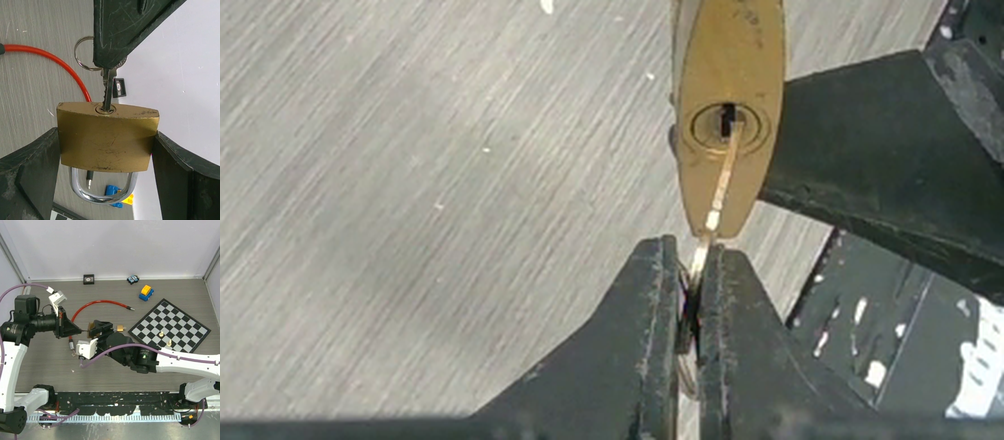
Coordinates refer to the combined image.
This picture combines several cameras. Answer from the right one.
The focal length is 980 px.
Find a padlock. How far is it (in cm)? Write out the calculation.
Location: (731, 37)
Edges: (671, 65), (786, 65)
Size in the image = 786 - 671 = 115 px
Physical size ~ 1.9 cm
Depth = focal length * physical size / size in the image = 980 * 1.9 / 115 = 16.2 cm
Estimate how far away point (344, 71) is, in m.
0.434
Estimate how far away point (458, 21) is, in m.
0.464
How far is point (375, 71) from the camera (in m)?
0.440
